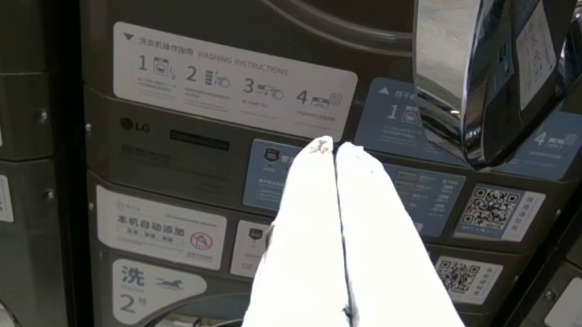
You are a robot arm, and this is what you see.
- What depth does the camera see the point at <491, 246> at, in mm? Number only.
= 756
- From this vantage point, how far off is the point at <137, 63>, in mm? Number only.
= 626
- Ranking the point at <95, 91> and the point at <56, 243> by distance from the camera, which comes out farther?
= point at <56, 243>
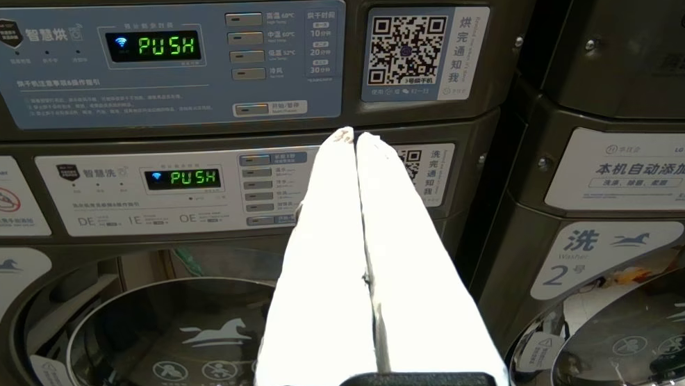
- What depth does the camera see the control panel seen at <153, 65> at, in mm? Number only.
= 353
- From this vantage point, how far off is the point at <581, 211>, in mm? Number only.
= 538
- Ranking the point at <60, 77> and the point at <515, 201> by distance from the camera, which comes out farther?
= point at <515, 201>
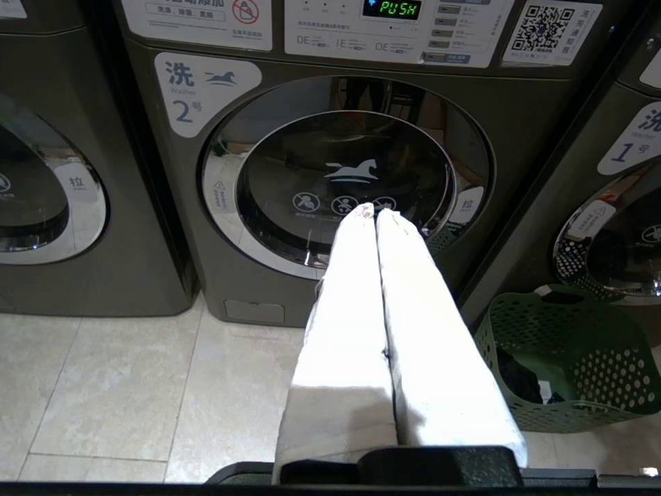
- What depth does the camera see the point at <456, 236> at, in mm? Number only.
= 960
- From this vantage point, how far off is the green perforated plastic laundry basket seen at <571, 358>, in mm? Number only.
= 1255
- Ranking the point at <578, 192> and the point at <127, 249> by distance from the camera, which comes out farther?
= point at <127, 249>
